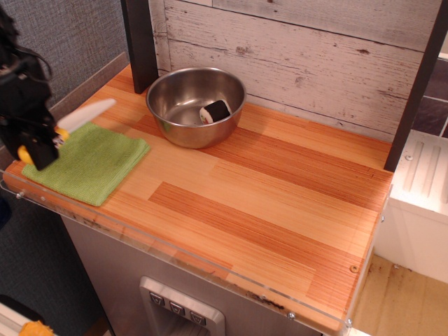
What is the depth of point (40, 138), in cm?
40.2
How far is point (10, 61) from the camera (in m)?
0.371
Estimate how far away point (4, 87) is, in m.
0.372
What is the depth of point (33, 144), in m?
0.399
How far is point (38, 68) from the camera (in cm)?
39.5
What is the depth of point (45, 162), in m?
0.430
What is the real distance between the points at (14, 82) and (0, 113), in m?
0.036
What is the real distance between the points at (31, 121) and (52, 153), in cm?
5.8
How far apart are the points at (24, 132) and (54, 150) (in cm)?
4.4
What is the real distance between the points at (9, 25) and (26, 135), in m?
0.096
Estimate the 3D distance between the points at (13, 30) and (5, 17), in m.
0.017
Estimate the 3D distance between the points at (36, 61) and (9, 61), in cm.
2.5
